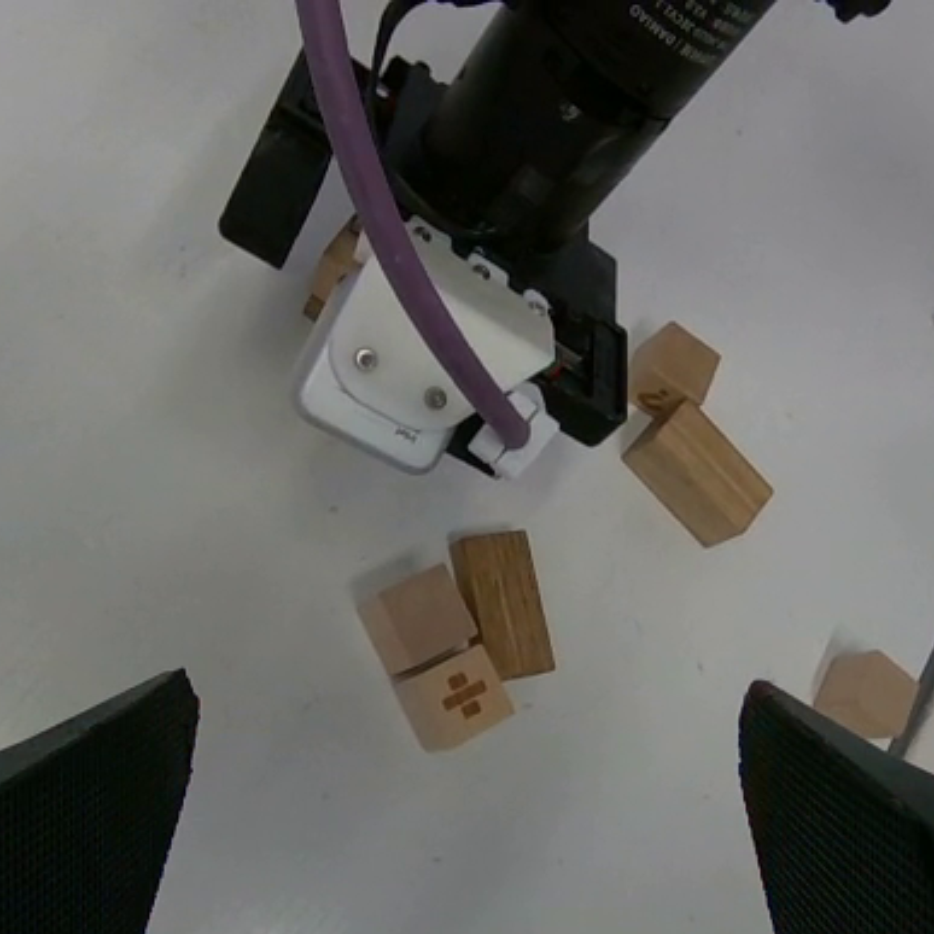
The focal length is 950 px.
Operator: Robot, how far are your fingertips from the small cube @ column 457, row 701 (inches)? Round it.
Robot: 8 inches
